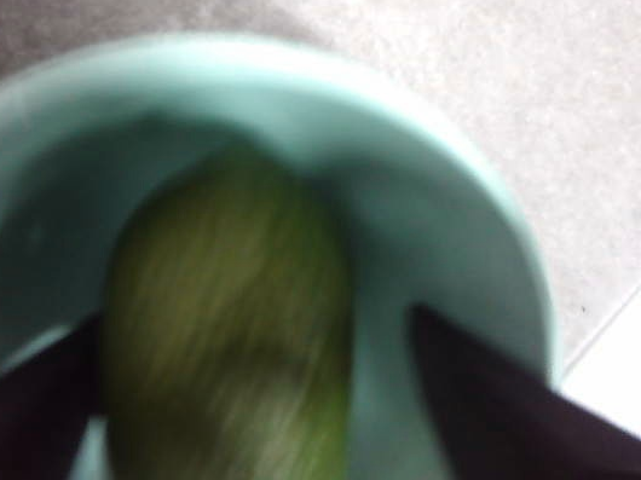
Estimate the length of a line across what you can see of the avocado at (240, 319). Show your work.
True span ≈ 4.5 cm
Endpoints: (104, 319), (350, 319)
Apparent span = 350 - 104 = 246 px
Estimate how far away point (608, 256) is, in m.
0.17
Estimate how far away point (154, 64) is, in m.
0.12
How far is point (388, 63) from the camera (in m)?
0.15
